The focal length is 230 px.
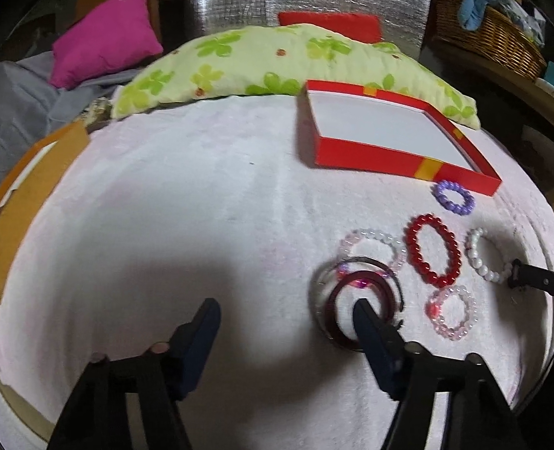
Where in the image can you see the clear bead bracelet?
[371, 243]

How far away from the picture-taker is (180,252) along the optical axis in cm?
16.1

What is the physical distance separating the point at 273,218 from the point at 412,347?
0.451ft

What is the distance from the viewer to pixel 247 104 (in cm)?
35.8

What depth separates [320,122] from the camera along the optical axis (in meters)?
0.293

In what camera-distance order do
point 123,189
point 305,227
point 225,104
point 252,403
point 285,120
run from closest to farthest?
point 252,403
point 305,227
point 123,189
point 285,120
point 225,104

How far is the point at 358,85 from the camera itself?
0.374m

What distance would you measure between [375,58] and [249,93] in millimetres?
278

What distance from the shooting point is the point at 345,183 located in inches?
8.39

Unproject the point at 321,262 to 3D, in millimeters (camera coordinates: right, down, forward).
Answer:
(31, 26, 156)

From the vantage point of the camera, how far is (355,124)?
0.295 meters

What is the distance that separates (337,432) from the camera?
0.289ft

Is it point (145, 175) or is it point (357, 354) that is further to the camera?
point (145, 175)

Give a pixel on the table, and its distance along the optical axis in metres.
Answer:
(208, 210), 0.188 metres

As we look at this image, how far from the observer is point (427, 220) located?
0.174 meters

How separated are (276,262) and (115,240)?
5.68 inches

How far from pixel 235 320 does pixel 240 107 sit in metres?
0.339

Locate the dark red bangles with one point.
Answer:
(356,307)

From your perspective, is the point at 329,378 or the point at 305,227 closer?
the point at 329,378

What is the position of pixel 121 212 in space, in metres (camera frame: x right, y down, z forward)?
(-0.152, -0.015, 0.190)
